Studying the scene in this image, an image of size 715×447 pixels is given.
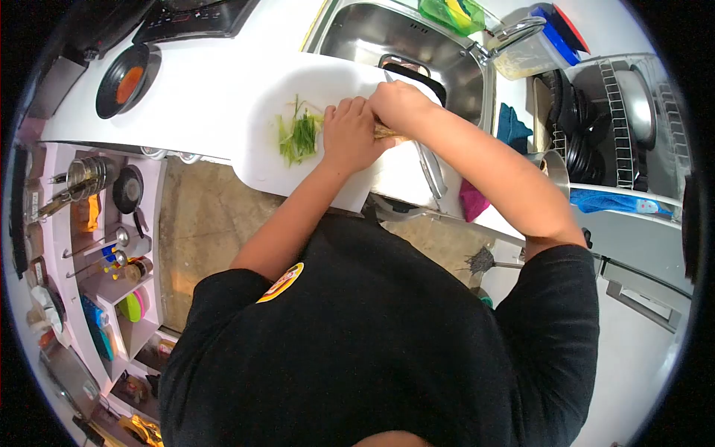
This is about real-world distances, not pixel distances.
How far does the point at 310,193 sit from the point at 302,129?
0.14 metres

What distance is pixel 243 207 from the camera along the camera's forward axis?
1062mm

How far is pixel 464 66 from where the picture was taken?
492mm

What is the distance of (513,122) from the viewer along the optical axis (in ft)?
1.44

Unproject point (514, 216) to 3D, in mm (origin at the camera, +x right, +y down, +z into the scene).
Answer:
(175, -10, 203)

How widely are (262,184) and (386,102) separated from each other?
0.738 feet

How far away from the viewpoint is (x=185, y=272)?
1.11 metres

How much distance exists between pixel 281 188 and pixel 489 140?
304 millimetres

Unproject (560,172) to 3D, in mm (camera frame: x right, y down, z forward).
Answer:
(529, -137, 391)

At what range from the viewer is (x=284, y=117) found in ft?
1.12

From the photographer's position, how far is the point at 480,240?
1580 millimetres

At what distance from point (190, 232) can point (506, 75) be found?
59.45 inches

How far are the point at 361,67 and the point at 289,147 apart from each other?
208 mm

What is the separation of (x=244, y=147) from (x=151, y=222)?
3.848ft

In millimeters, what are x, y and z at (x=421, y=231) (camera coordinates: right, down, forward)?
(421, 38, 1374)

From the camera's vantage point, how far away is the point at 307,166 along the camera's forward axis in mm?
363

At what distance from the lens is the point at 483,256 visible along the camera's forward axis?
59.81 inches

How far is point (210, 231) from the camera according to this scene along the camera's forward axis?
1.02 metres
